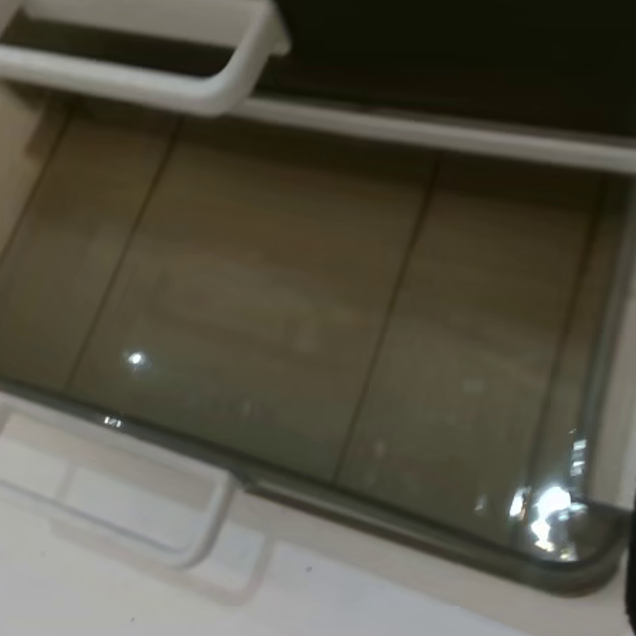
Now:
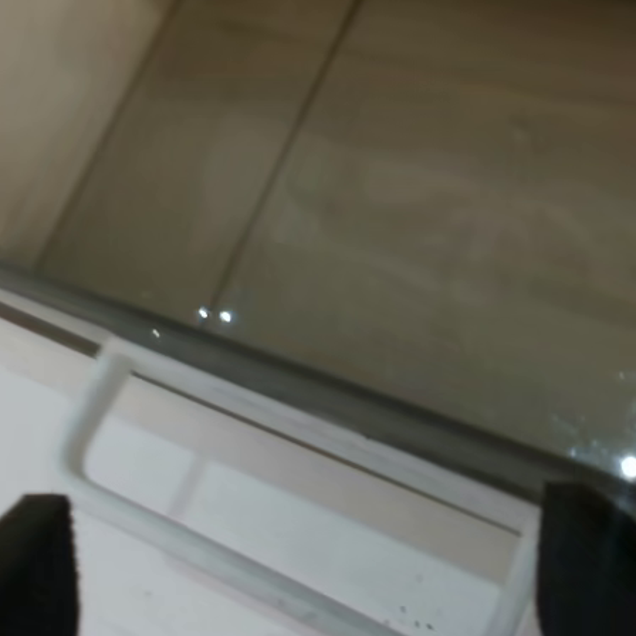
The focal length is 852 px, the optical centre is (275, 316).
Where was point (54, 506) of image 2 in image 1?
on the gripper
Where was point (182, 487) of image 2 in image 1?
[61, 484]
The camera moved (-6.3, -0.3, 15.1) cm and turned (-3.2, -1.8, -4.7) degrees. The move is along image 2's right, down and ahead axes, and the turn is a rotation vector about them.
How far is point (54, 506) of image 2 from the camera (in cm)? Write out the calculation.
Match in image 1: it moves with the camera, so can't triangulate
Estimated depth ≈ 10.9 cm
